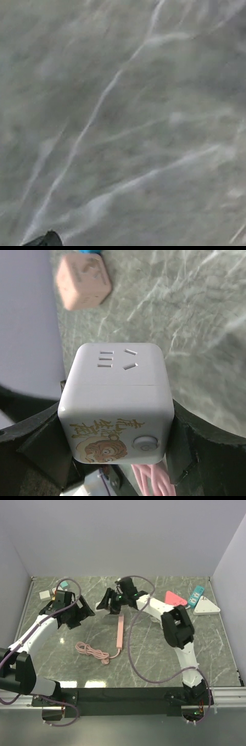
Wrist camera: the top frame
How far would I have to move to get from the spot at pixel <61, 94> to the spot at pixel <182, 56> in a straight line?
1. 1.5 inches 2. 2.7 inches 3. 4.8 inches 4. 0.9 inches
2
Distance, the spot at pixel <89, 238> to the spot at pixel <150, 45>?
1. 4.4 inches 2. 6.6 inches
1
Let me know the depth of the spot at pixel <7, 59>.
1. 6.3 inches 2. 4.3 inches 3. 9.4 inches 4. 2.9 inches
3
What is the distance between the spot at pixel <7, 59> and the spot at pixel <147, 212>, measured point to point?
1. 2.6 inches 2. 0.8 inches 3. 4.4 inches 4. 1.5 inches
3
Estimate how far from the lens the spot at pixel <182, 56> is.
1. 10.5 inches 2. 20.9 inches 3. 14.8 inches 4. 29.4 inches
1
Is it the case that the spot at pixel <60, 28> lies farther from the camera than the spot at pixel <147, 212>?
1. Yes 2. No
2
